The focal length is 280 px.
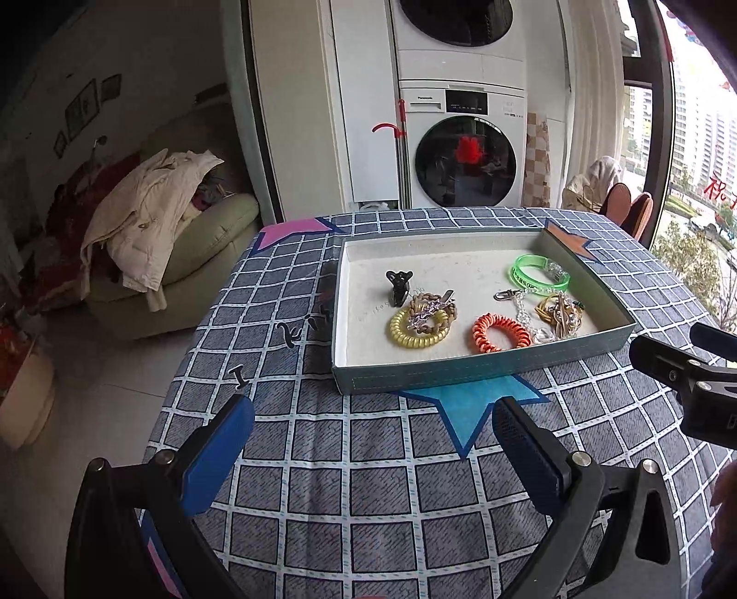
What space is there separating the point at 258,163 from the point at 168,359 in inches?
35.94

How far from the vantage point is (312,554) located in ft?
0.41

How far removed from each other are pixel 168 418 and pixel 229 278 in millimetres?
233

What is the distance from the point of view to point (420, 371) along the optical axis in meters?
0.20

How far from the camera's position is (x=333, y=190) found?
1010 millimetres

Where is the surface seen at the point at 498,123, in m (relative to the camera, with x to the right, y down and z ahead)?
(0.573, -0.872, 0.981)

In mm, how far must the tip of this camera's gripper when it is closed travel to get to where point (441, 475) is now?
88

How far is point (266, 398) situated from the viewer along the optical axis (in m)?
0.22

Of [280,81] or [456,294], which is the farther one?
[280,81]

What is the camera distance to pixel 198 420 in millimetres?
206

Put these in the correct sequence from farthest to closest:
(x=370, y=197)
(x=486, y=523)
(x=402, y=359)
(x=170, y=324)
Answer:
(x=370, y=197) > (x=170, y=324) > (x=402, y=359) > (x=486, y=523)

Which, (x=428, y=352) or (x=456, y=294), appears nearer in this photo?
(x=428, y=352)

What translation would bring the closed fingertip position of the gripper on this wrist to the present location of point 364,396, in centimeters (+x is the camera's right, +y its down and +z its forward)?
(-0.5, 2.8, 8.6)

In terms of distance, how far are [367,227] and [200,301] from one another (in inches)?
30.30

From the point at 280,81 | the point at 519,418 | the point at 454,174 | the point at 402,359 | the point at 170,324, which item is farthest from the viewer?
the point at 454,174

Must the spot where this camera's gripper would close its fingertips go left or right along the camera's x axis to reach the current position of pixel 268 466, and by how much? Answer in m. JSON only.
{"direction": "left", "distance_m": 0.074}

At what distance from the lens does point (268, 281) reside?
0.37 m

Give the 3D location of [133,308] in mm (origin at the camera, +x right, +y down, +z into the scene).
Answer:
(-966, -28, 852)

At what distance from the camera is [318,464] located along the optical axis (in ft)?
0.57

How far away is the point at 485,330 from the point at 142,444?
115.2 centimetres

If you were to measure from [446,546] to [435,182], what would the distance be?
134.4cm

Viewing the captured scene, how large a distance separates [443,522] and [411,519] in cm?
2.0

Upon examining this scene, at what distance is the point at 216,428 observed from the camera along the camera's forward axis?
0.08 meters

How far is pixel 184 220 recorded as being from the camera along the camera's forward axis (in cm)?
83.7

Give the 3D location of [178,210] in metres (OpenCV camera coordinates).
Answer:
(-0.697, -0.377, 0.802)

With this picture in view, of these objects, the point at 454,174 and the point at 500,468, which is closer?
the point at 500,468

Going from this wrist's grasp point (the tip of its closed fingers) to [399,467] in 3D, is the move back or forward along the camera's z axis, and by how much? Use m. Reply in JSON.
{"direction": "forward", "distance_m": 0.038}
